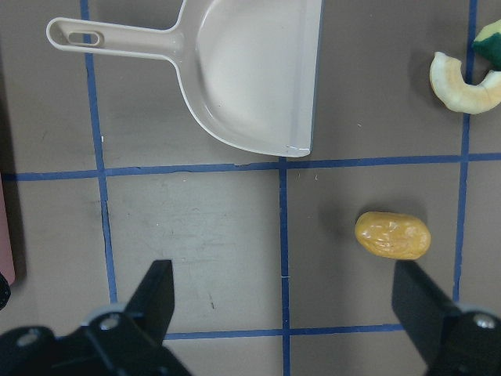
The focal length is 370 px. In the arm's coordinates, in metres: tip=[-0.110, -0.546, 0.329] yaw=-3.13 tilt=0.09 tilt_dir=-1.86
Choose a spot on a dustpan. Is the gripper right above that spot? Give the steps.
Dustpan: pixel (250, 70)
Going straight down, the gripper lands at: (264, 186)
Offset right in the picture ≈ -0.015 m
Offset up in the picture ≈ 0.146 m
Picture right, in the arm's axes = (cos(yaw), sin(yaw)) = (cos(-3.13), sin(-3.13)) = (-1.000, -0.012)
Picture up, in the arm's axes = (-sin(yaw), cos(yaw)) = (0.012, -1.000)
Move = offset right × picture right + offset up × picture up = -0.015 × (-1.000, -0.012) + 0.146 × (0.012, -1.000) = (0.017, -0.146) m
New position = tip + move = (-0.110, -0.546) + (0.017, -0.146) = (-0.093, -0.692) m
Distance to move = √(0.017² + (-0.146)²) = 0.147 m
Lined up (within 0.02 m)? 0.147 ≥ 0.02, so no
